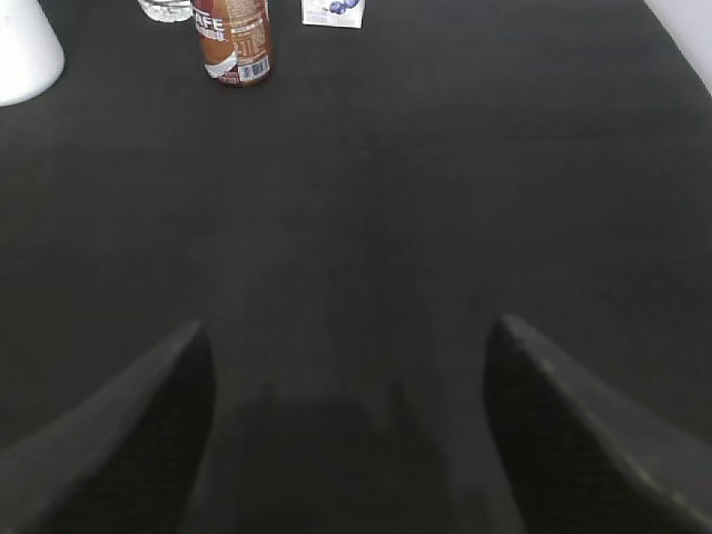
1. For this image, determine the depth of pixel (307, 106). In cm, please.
37.0 centimeters
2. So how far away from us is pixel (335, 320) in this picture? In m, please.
0.270 meters
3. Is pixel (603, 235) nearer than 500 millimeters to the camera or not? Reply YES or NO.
YES
